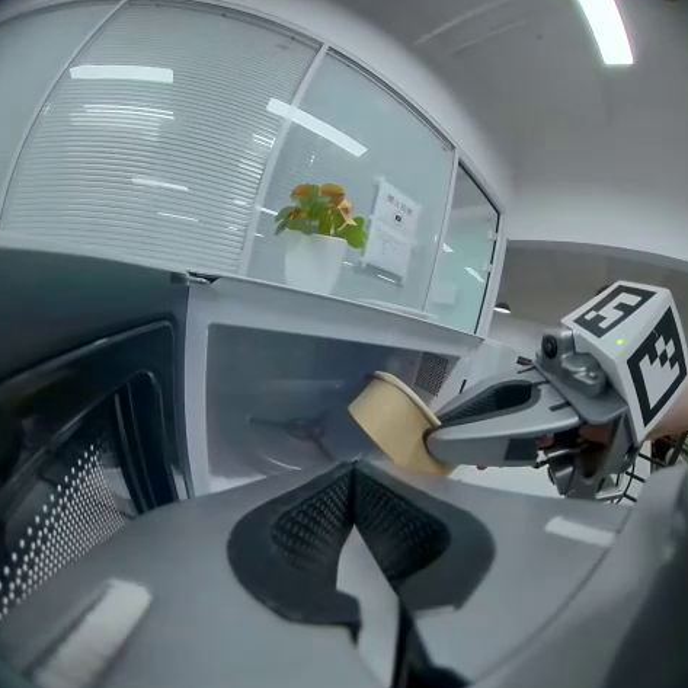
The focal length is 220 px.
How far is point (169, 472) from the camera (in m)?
0.10
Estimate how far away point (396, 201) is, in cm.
105.7
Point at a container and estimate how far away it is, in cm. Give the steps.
Pixel: (392, 419)
Edge pixels: (382, 452), (428, 407)
Apparent size = sqrt((428 - 382)^2 + (452 - 407)^2) = 64 px
Physical size: about 4.9 cm
Distance from the camera = focal length * physical size / apparent size = 220 * 4.9 / 64 = 16.8 cm
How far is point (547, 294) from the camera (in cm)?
216.9
